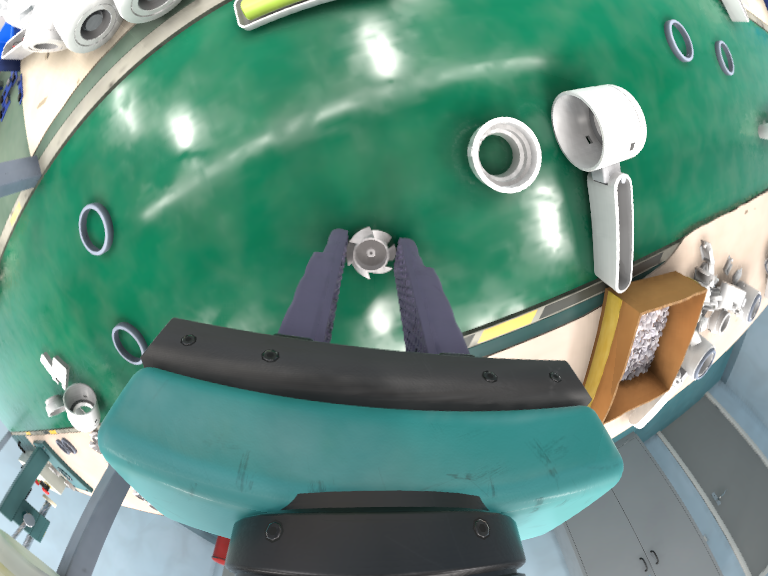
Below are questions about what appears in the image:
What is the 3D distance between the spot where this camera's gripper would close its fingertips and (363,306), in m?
0.05

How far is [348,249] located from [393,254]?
0.03 metres

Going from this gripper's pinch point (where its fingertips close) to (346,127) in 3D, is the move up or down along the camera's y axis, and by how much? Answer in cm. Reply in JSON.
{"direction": "up", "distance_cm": 8.0}

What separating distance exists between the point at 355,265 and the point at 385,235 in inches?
1.21

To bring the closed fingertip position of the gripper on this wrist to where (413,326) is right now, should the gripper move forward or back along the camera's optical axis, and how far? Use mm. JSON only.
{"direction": "back", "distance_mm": 81}

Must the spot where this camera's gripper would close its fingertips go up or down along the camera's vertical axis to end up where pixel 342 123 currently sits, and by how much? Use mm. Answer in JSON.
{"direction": "up", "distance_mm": 82}

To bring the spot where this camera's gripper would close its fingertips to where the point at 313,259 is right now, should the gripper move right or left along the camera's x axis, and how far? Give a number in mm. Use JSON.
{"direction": "left", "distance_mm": 27}

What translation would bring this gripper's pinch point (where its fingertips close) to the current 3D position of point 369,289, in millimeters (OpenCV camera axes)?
(-2, 28, 20)

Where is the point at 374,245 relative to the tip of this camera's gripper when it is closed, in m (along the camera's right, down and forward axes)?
(0.002, -0.003, 0.002)

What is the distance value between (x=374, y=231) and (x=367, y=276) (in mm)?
32

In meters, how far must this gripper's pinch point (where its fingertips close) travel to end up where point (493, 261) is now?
0.10

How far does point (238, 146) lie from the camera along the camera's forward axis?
0.581 feet

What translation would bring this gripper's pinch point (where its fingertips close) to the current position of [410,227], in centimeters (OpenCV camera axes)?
(2.7, -1.6, 0.2)

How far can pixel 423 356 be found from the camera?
0.08m

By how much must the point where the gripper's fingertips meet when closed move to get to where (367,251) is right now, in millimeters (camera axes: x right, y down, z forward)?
(-3, 1, -1)

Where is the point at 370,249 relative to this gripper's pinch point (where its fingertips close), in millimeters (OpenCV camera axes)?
(-1, 0, -2)

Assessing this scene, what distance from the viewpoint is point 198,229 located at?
0.20m

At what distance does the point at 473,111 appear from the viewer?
17.5cm

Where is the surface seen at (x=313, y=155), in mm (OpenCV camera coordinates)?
(-47, -89, 184)

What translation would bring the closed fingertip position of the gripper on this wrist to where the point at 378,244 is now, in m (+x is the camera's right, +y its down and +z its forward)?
(0.005, -0.004, 0.002)
